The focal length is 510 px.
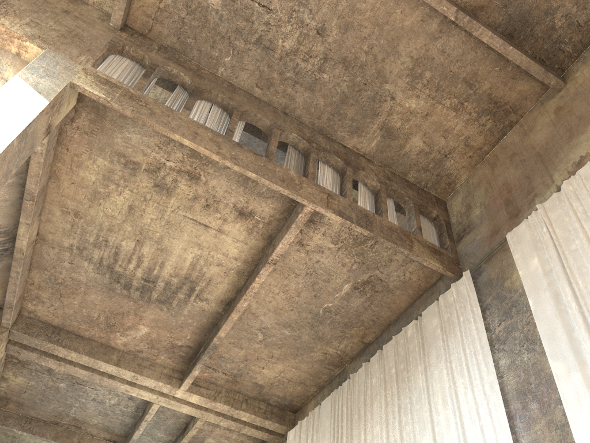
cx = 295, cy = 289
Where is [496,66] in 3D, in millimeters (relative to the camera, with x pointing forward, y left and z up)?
(10020, -3996, 4416)

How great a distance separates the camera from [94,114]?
9038mm

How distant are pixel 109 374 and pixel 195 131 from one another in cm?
800

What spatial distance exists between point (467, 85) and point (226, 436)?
491 inches

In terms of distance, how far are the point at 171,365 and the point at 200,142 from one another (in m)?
7.40

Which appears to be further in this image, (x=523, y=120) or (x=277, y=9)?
(x=523, y=120)

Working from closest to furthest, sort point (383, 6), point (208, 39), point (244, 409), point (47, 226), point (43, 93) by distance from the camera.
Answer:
point (43, 93) → point (383, 6) → point (208, 39) → point (47, 226) → point (244, 409)

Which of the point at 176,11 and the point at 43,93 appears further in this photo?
the point at 176,11

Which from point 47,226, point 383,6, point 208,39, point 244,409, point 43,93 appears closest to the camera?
point 43,93

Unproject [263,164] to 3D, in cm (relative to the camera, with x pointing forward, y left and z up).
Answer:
(932, 58, 231)

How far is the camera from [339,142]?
11426 millimetres

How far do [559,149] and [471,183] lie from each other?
2436 millimetres

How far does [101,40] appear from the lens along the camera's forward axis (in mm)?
9215

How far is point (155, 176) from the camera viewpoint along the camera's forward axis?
9.85 metres

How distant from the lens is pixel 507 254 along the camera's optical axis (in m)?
9.38

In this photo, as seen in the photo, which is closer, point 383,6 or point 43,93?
point 43,93

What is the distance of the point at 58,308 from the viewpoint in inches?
506

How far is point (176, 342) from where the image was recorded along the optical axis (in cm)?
1345

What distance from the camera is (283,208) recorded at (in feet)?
33.3

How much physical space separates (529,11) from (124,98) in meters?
7.46

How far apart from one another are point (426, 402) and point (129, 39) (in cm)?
894

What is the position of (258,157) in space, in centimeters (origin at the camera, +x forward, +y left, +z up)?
(938, 68, 246)

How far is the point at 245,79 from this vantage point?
34.8ft
